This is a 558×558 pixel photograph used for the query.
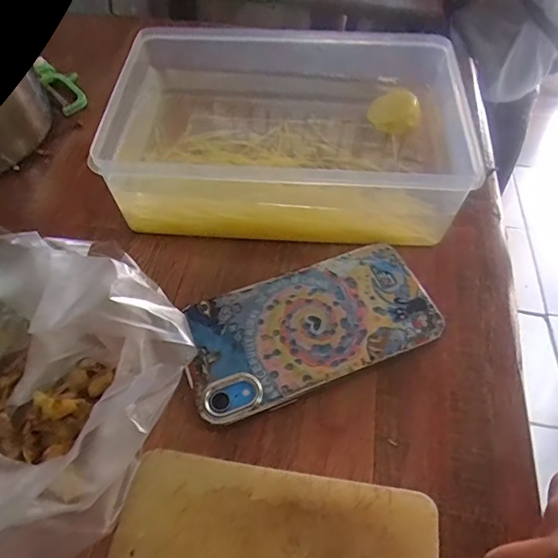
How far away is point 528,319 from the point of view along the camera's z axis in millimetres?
1237

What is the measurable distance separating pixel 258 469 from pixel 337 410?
5.5 centimetres

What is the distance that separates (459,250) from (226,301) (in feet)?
0.534

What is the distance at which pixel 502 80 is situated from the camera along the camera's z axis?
0.994 metres

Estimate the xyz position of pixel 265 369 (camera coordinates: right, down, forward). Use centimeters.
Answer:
(-0.8, 5.1, 26.0)

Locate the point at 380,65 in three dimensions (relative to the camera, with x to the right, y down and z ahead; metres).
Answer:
(0.079, -0.166, 0.360)

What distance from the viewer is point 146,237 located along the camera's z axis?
32.1 centimetres

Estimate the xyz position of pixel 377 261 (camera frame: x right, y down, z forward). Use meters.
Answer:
(0.064, -0.011, 0.301)

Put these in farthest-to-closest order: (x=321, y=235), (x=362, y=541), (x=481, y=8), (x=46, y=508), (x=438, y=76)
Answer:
(x=481, y=8), (x=438, y=76), (x=321, y=235), (x=362, y=541), (x=46, y=508)

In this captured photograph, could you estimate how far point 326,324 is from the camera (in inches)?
10.85

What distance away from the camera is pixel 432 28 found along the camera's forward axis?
606 mm

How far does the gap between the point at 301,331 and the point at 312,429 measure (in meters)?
0.055

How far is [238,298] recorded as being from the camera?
28.5 cm

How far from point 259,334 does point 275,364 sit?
2.1cm

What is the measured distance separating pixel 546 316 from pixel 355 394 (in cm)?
118.1

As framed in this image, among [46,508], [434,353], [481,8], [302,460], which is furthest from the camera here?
[481,8]

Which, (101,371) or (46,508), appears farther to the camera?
(101,371)

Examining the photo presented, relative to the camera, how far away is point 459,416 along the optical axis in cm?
25.6

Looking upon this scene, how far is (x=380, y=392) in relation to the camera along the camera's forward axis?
0.865ft

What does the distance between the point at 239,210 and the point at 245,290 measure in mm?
51

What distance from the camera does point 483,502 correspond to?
0.231 m

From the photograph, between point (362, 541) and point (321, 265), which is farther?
point (321, 265)

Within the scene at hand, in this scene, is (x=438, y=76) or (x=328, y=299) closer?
(x=328, y=299)
